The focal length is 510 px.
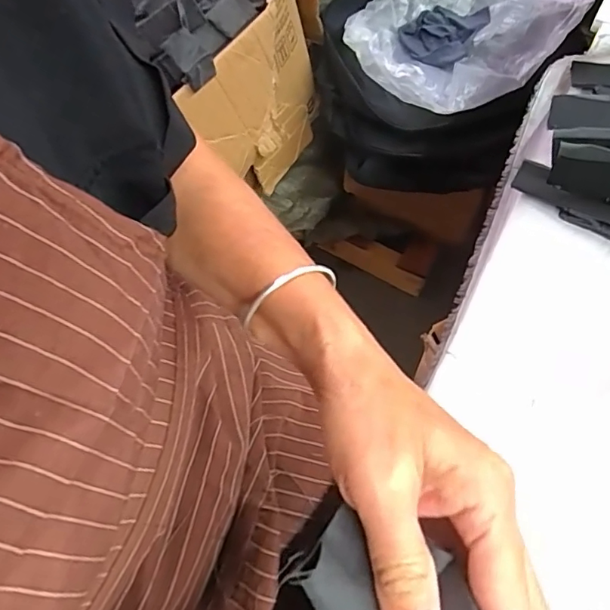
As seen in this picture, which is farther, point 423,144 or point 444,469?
point 423,144

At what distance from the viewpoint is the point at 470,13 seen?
899 mm

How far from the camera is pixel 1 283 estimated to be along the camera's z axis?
0.591ft

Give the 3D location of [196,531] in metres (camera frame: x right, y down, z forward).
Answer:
(-0.057, 0.124, 0.325)

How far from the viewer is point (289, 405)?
39.8 centimetres

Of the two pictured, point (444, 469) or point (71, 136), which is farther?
point (71, 136)

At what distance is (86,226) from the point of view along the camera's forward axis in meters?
0.21

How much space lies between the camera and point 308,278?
261 millimetres

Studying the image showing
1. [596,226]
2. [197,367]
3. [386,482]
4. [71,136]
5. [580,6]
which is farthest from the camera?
[580,6]

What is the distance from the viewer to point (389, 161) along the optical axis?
851mm

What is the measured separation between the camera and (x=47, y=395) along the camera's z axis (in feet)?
0.63

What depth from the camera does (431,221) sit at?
107.7 cm

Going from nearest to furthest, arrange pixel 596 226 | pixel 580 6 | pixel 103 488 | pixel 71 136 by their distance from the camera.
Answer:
pixel 71 136 < pixel 103 488 < pixel 596 226 < pixel 580 6

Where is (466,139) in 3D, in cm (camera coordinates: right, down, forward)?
(28.7, -29.4, 83.9)

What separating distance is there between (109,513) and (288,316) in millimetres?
109

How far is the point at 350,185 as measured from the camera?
1.11m

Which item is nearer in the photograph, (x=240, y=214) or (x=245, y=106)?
(x=240, y=214)

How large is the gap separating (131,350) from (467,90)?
29.23 inches

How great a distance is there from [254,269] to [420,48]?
31.66 inches

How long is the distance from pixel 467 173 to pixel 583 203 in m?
0.49

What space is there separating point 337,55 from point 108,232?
0.82m

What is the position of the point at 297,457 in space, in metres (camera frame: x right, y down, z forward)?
(-0.002, 0.106, 0.395)

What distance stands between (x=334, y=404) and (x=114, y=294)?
98 millimetres
